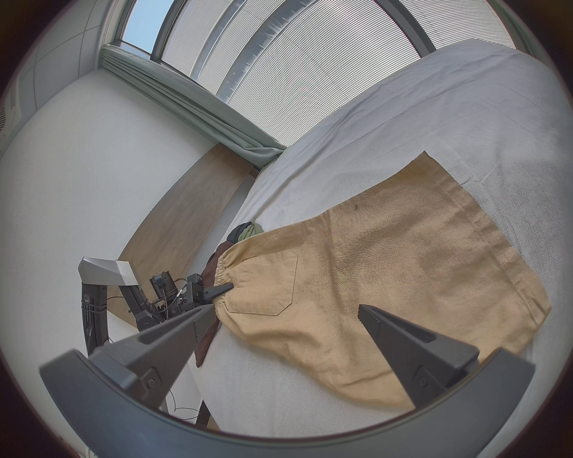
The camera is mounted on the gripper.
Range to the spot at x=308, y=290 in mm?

approx. 229 mm

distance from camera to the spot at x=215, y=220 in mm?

approx. 1020 mm

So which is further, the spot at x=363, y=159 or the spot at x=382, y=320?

the spot at x=363, y=159

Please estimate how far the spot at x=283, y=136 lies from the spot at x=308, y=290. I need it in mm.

approx. 1272 mm

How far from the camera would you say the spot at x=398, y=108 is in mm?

approx. 306 mm

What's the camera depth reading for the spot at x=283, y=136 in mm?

approx. 1161 mm

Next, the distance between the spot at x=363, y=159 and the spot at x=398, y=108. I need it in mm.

approx. 237 mm

